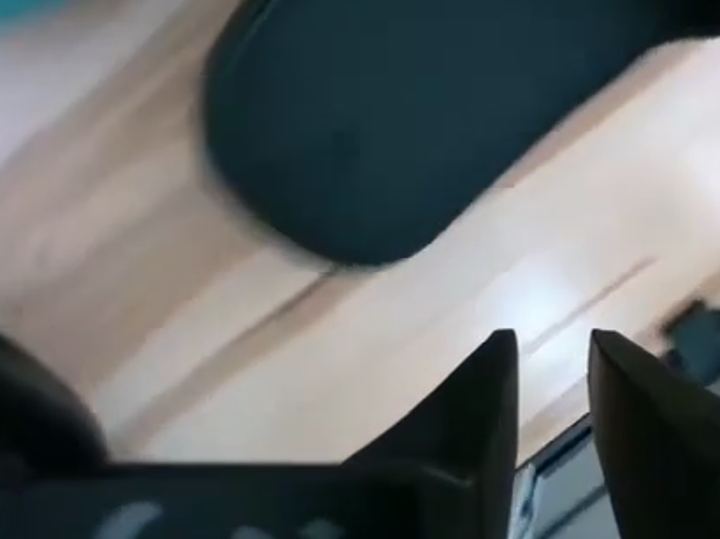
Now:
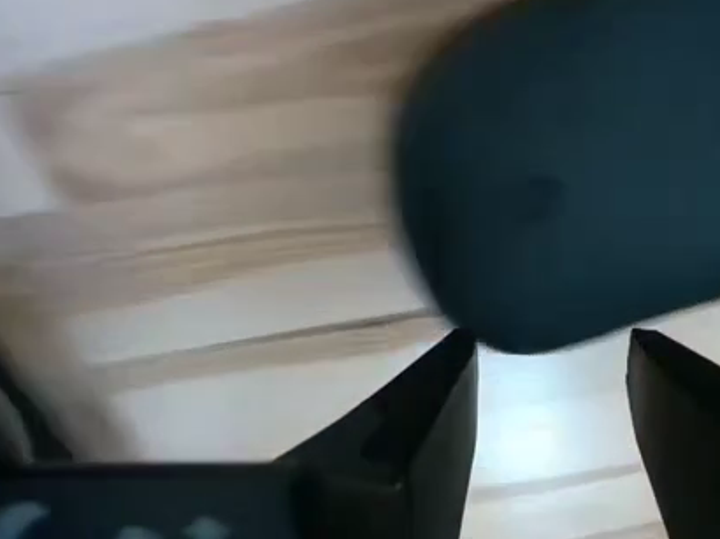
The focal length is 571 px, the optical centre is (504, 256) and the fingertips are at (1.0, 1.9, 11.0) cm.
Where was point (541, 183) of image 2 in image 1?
[340, 135]
